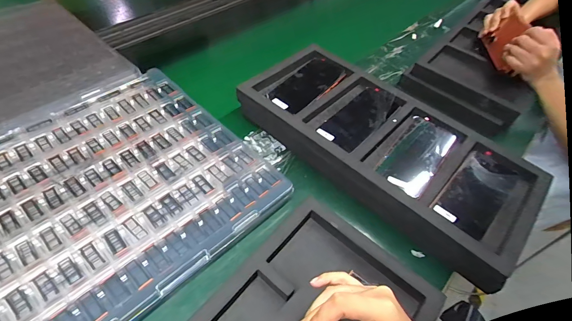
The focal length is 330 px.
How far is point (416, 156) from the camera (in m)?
0.519
